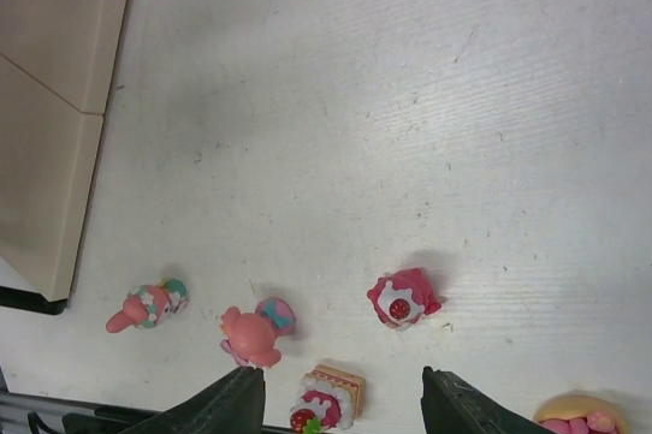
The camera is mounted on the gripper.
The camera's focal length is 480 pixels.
Would the centre of the photo get closer to the figurine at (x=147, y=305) if the figurine were nudged slightly rightward? Answer: yes
In the camera's view, which way, right or left, should the figurine be pushed to move it toward the gripper? Answer: right
